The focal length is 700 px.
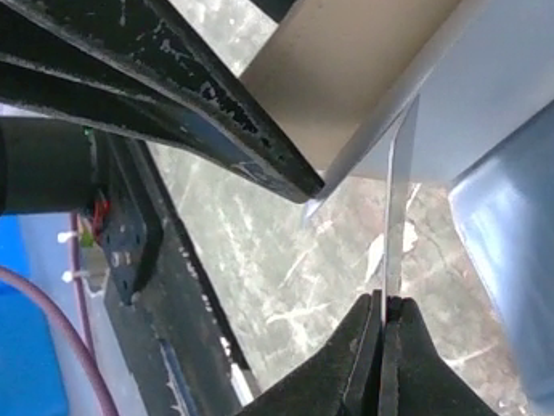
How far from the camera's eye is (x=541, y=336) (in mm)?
172

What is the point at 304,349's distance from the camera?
11.57 inches

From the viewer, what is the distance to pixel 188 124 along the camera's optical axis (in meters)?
0.148

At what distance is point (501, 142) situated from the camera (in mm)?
179

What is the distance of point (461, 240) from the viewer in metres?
0.209

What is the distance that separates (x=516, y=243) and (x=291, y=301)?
0.453 ft

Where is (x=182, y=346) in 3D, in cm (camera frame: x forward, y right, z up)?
(40.8, -5.1, -7.8)

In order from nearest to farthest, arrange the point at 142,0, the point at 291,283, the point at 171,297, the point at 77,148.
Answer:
1. the point at 142,0
2. the point at 291,283
3. the point at 171,297
4. the point at 77,148

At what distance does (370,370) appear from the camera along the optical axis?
0.326 feet

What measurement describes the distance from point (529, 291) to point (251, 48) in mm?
190

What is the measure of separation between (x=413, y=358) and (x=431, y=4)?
67 mm

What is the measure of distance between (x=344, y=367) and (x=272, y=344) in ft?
0.726

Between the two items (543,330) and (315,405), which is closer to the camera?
(315,405)

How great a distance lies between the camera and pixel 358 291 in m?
0.258

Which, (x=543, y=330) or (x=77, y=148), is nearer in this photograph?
(x=543, y=330)

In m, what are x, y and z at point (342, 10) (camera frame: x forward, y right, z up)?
(0.129, 0.012, 0.036)

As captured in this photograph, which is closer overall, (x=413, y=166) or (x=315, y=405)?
(x=315, y=405)

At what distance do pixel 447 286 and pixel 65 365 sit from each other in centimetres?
50.2

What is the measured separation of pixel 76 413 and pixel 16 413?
45 mm

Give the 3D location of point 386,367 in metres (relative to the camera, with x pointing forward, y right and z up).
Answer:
(0.100, 0.016, -0.023)

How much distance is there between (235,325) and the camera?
351mm

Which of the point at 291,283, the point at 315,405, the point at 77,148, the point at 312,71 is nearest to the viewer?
the point at 315,405

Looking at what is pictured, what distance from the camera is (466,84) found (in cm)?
15.0
